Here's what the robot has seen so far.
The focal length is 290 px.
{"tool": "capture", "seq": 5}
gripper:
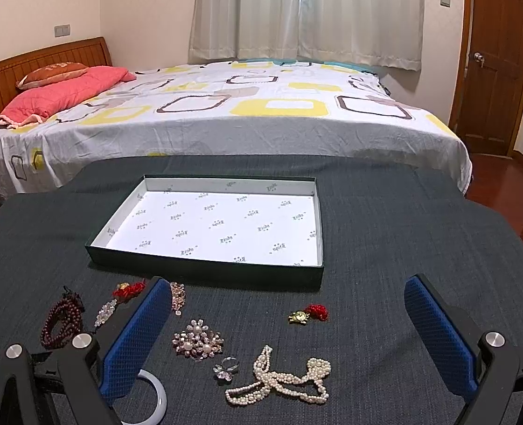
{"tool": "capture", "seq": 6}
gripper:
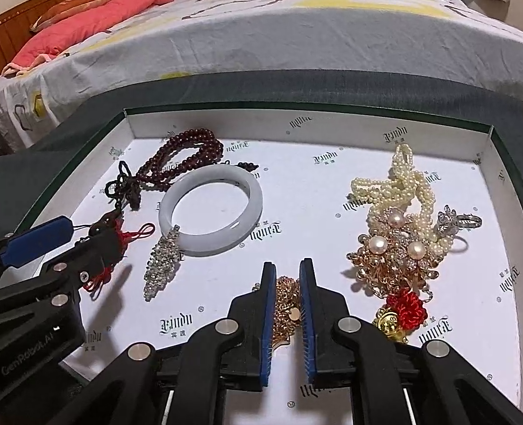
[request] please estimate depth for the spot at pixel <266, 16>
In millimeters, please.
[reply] 349 mm
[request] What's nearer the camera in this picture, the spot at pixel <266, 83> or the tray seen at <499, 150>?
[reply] the tray seen at <499, 150>
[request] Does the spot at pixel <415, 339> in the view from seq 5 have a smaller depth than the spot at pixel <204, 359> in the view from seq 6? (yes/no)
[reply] no
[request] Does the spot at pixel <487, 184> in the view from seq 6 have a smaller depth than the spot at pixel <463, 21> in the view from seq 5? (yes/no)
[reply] yes
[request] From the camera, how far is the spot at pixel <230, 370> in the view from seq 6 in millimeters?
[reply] 68 mm
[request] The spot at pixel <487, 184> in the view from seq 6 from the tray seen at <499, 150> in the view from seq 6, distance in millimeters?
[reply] 28 mm
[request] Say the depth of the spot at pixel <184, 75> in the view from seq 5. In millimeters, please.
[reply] 1507 mm
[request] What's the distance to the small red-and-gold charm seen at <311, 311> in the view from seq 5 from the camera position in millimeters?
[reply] 297 mm
